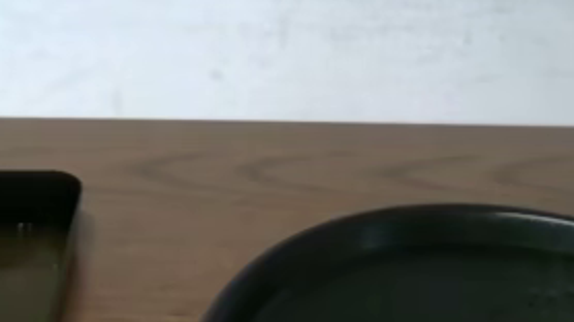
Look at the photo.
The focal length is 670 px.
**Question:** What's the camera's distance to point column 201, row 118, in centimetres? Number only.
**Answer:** 61.7

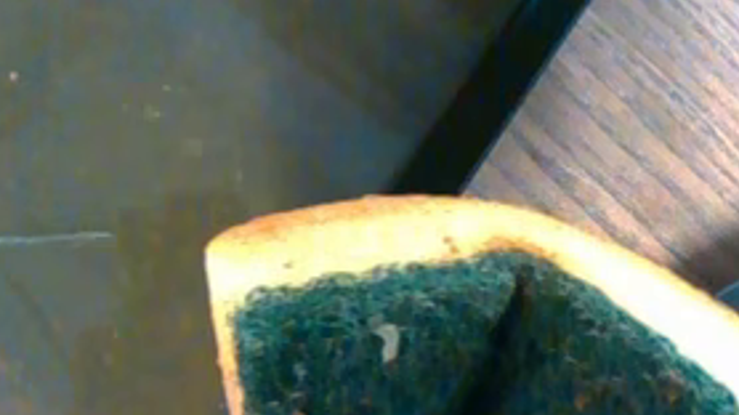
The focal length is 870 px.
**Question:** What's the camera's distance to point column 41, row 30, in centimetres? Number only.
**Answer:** 21.5

